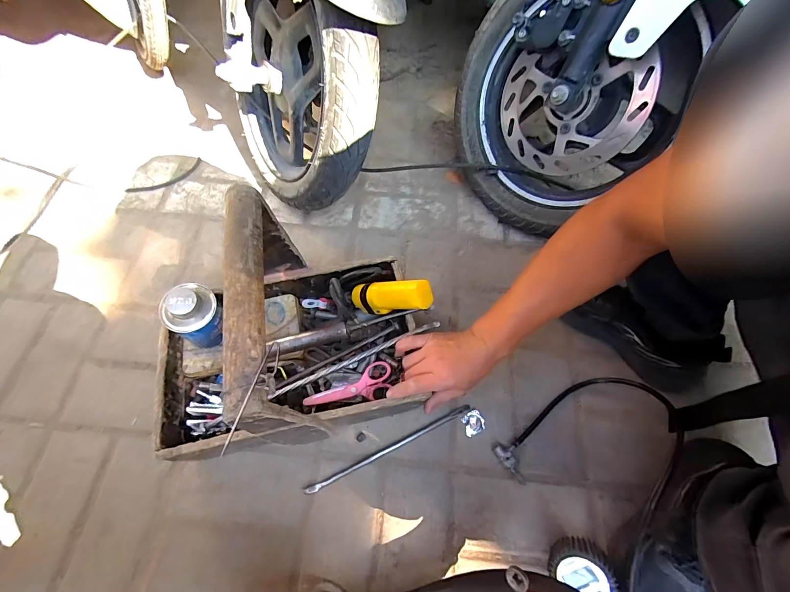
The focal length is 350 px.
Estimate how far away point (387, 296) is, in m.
0.49
